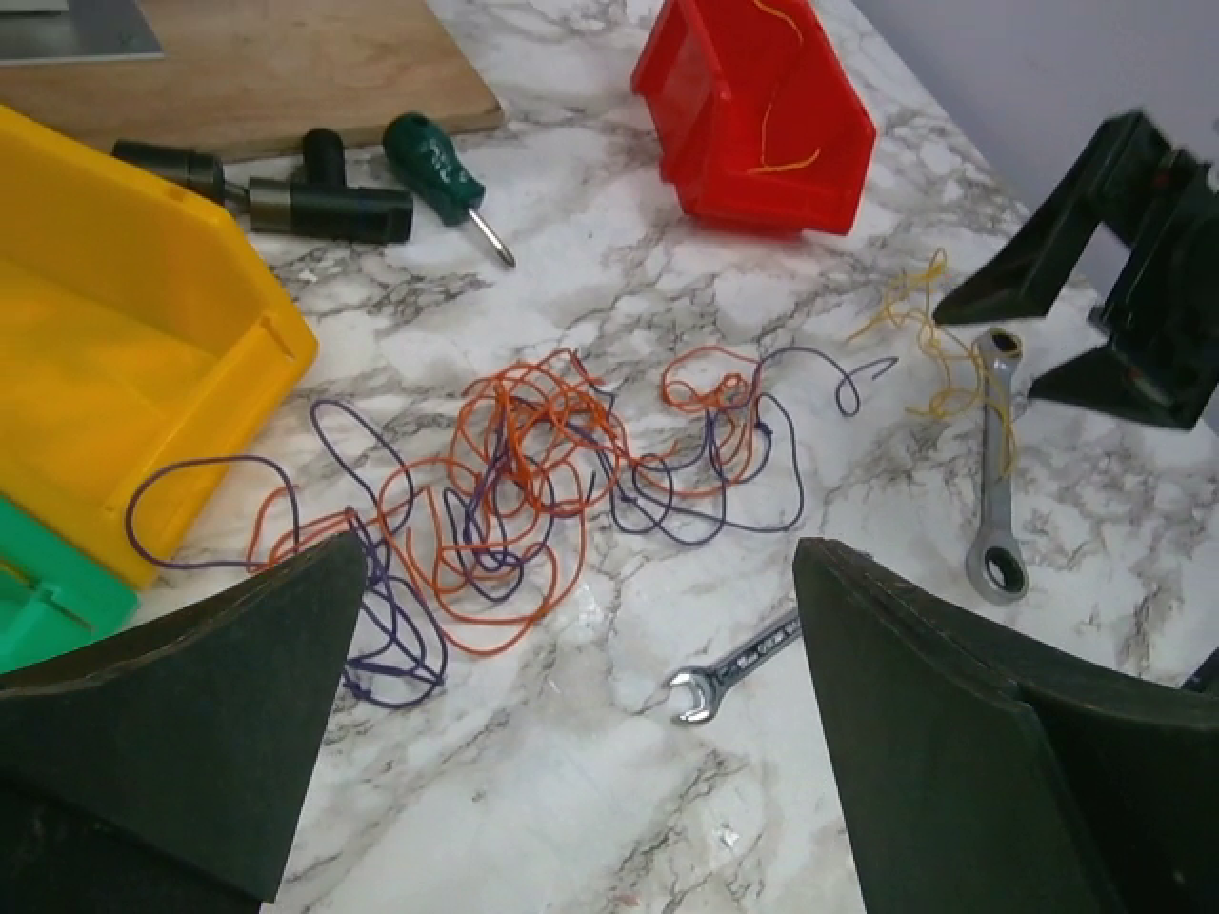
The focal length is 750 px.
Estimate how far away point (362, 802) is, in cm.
26.2
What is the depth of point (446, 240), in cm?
40.2
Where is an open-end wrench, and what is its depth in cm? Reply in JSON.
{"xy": [709, 684], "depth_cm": 33.4}
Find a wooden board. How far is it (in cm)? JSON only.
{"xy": [252, 75], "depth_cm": 39.0}
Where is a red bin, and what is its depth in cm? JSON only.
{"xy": [764, 124], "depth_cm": 56.1}
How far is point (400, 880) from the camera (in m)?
0.255
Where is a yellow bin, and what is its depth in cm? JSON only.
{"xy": [155, 341], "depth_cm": 31.1}
